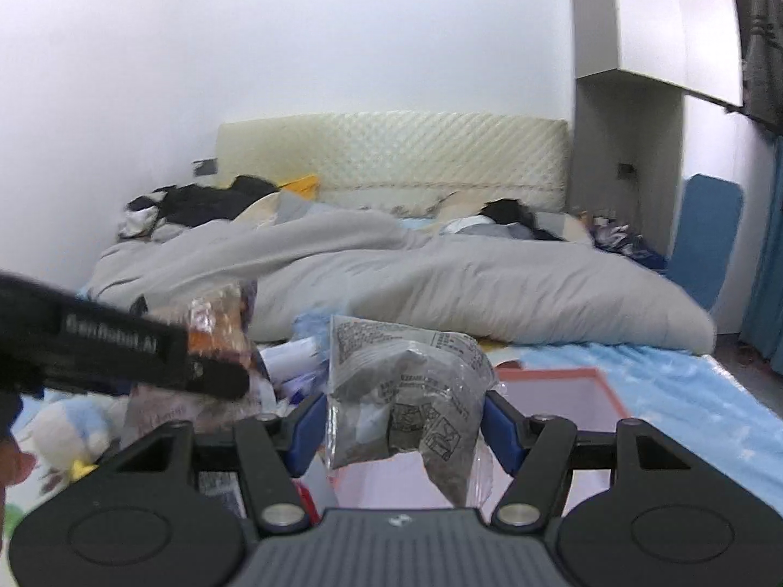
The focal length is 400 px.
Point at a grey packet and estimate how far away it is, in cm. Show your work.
Location: (407, 396)
Edges: (328, 389), (479, 425)
Span in the image = sqrt((479 - 328)**2 + (425 - 389)**2) = 155 px
Real span ~ 5.2 cm
Distance from the camera = focal length * real span / span in the image = 400 * 5.2 / 155 = 13.4 cm
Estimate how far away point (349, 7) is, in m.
1.649
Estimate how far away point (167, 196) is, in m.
1.540
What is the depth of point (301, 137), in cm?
182.9
